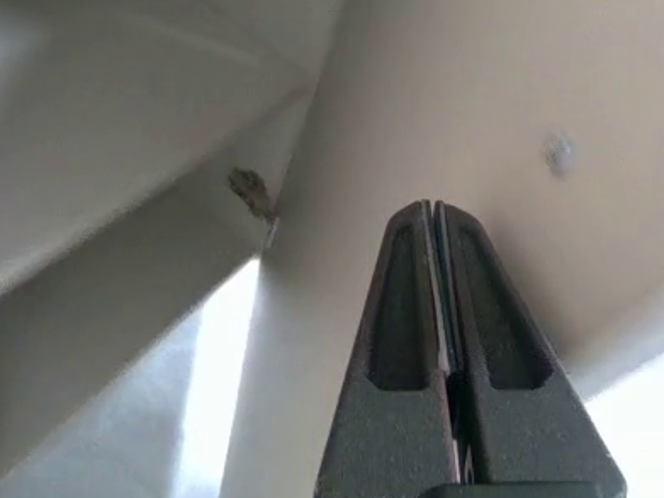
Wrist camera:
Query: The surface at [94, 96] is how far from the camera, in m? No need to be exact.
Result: The surface at [94, 96] sits about 0.44 m away.
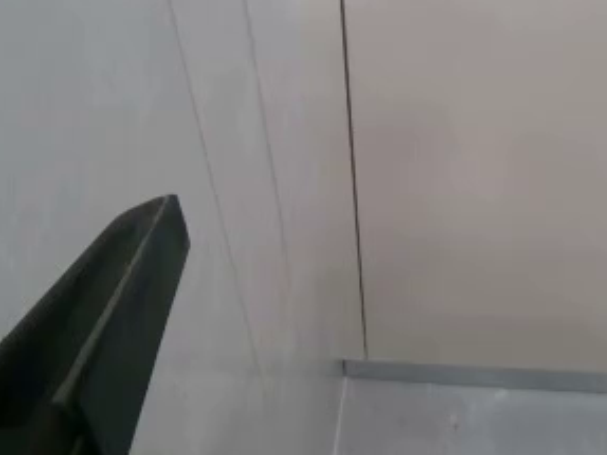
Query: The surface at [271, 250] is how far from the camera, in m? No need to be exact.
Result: The surface at [271, 250] sits about 0.45 m away.
